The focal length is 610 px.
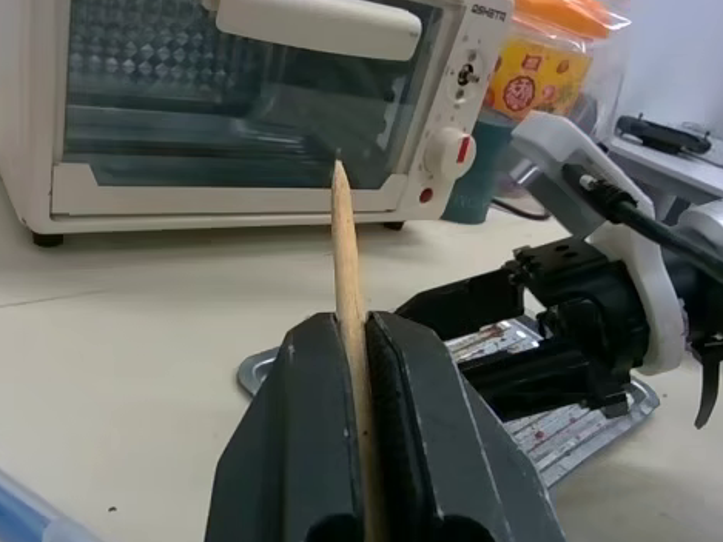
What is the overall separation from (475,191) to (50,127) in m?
0.383

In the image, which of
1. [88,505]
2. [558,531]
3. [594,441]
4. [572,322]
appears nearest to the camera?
[558,531]

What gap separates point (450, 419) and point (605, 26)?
649 millimetres

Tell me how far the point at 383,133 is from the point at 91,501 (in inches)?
12.19

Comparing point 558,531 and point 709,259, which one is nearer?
point 558,531

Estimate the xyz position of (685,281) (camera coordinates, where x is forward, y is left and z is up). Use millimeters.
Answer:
(250, -127, -4)

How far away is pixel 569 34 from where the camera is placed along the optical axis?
624mm

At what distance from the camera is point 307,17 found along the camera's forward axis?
0.306m

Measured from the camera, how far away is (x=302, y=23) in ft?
1.005

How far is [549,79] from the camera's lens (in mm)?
628

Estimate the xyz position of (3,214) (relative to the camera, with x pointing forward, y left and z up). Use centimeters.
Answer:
(35.7, 22.3, 3.5)

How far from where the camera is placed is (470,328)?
0.897 feet

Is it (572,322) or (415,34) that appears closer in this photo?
(572,322)

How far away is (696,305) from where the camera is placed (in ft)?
0.829

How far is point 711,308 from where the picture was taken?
0.250m

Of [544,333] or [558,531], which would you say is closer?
[558,531]

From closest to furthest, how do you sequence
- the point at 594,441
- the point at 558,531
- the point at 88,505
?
the point at 558,531, the point at 88,505, the point at 594,441

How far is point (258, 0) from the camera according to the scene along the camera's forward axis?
0.969ft

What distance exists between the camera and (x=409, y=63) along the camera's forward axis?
1.357 ft

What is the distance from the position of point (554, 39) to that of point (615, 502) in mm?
474

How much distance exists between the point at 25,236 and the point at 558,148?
11.61 inches

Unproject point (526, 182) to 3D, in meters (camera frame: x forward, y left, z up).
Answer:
(0.240, -0.062, 0.034)

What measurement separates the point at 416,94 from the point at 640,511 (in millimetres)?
291
